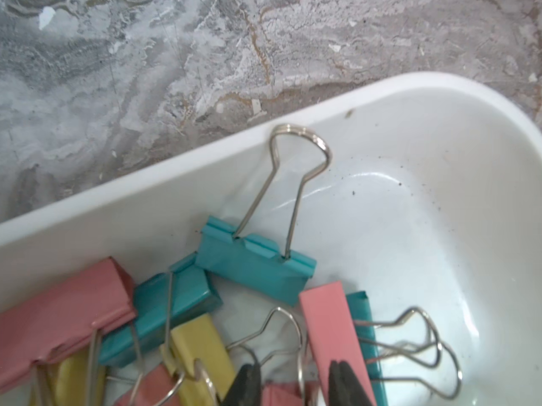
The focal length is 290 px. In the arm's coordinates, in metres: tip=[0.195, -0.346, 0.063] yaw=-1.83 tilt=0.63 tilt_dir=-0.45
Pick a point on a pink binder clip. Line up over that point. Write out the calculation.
Pink binder clip: at (331, 329)
Going straight down, the gripper lands at: (281, 332)
Offset right in the image: about 0.019 m
Offset up in the image: about 0.007 m
Image right, in the arm's axes = (cos(yaw), sin(yaw)) = (cos(-1.83), sin(-1.83)) = (-0.256, -0.967)
Image up, in the arm's axes = (-sin(yaw), cos(yaw)) = (0.967, -0.256)
Move = offset right * image right + offset up * image up = 0.019 * (-0.256, -0.967) + 0.007 * (0.967, -0.256) = (0.002, -0.020) m
Target = tip + move = (0.195, -0.346) + (0.002, -0.020) = (0.197, -0.366) m
Distance to move = sqrt(0.002^2 + (-0.020)^2) = 0.02010 m
Lined up to begin with (within 0.02 m)? 0.02010 >= 0.02, so no
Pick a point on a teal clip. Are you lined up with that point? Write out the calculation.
Teal clip: at (246, 260)
Going straight down, the gripper lands at: (281, 332)
Offset right in the image: about -0.017 m
Offset up in the image: about 0.034 m
Image right, in the arm's axes = (cos(yaw), sin(yaw)) = (cos(-1.83), sin(-1.83)) = (-0.256, -0.967)
Image up, in the arm's axes = (-sin(yaw), cos(yaw)) = (0.967, -0.256)
Move = offset right * image right + offset up * image up = -0.017 * (-0.256, -0.967) + 0.034 * (0.967, -0.256) = (0.037, 0.008) m
Target = tip + move = (0.195, -0.346) + (0.037, 0.008) = (0.232, -0.338) m
Distance to move = sqrt(0.037^2 + 0.008^2) = 0.038 m
Lined up (within 0.02 m)? 0.038 >= 0.02, so no
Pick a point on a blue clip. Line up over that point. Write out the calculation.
Blue clip: at (195, 299)
Going straight down, the gripper lands at: (281, 332)
Offset right in the image: about -0.039 m
Offset up in the image: about 0.019 m
Image right, in the arm's axes = (cos(yaw), sin(yaw)) = (cos(-1.83), sin(-1.83)) = (-0.256, -0.967)
Image up, in the arm's axes = (-sin(yaw), cos(yaw)) = (0.967, -0.256)
Move = offset right * image right + offset up * image up = -0.039 * (-0.256, -0.967) + 0.019 * (0.967, -0.256) = (0.028, 0.033) m
Target = tip + move = (0.195, -0.346) + (0.028, 0.033) = (0.223, -0.313) m
Distance to move = sqrt(0.028^2 + 0.033^2) = 0.043 m
Lined up to begin with (within 0.02 m)? 0.043 >= 0.02, so no
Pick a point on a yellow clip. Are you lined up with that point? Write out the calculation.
Yellow clip: at (65, 373)
Going straight down, the gripper lands at: (281, 332)
Offset right in the image: about -0.088 m
Offset up in the image: about -0.008 m
Image right, in the arm's axes = (cos(yaw), sin(yaw)) = (cos(-1.83), sin(-1.83)) = (-0.256, -0.967)
Image up, in the arm's axes = (-sin(yaw), cos(yaw)) = (0.967, -0.256)
Move = offset right * image right + offset up * image up = -0.088 * (-0.256, -0.967) + (-0.008) * (0.967, -0.256) = (0.015, 0.087) m
Target = tip + move = (0.195, -0.346) + (0.015, 0.087) = (0.210, -0.259) m
Distance to move = sqrt(0.015^2 + 0.087^2) = 0.088 m
Lined up (within 0.02 m)? 0.088 >= 0.02, so no
